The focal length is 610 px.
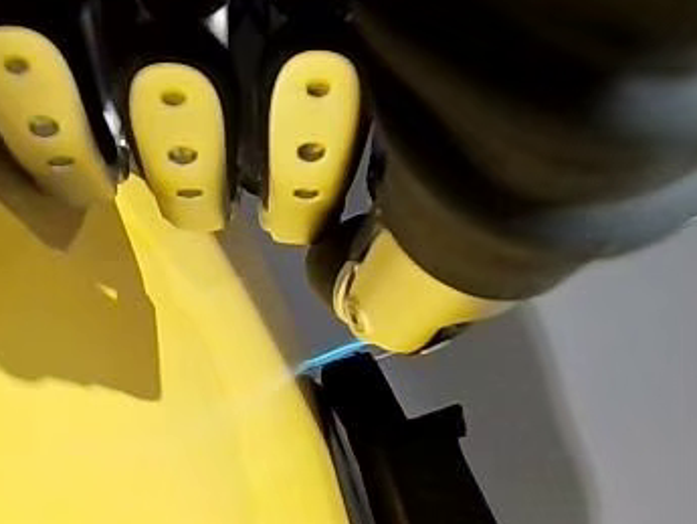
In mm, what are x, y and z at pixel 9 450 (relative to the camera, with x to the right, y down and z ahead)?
(-39, 22, 65)

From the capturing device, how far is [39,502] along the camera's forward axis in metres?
0.066

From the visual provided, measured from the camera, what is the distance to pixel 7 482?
2.43 inches

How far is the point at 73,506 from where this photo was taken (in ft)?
0.236

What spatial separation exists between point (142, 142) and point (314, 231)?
0.108 feet

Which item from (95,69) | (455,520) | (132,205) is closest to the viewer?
(95,69)

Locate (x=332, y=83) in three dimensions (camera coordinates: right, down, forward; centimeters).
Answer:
(-0.2, -2.2, 7.8)

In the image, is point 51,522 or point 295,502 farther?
point 295,502

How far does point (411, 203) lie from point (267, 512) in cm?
9.0

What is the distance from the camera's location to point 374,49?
7.1cm

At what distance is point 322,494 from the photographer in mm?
170

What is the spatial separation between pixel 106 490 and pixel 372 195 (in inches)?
2.20

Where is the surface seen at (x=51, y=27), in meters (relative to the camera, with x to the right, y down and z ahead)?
(-0.036, -0.028, 0.072)

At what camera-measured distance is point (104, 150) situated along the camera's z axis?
88mm

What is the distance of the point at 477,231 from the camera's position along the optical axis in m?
0.073

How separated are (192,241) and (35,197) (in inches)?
3.05

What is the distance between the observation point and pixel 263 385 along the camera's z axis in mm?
172

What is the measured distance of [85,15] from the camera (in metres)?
0.074

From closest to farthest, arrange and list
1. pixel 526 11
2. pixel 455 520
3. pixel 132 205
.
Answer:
pixel 526 11 < pixel 132 205 < pixel 455 520

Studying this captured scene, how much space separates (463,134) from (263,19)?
30mm

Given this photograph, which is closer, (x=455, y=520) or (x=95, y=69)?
(x=95, y=69)

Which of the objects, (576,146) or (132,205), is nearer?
(576,146)
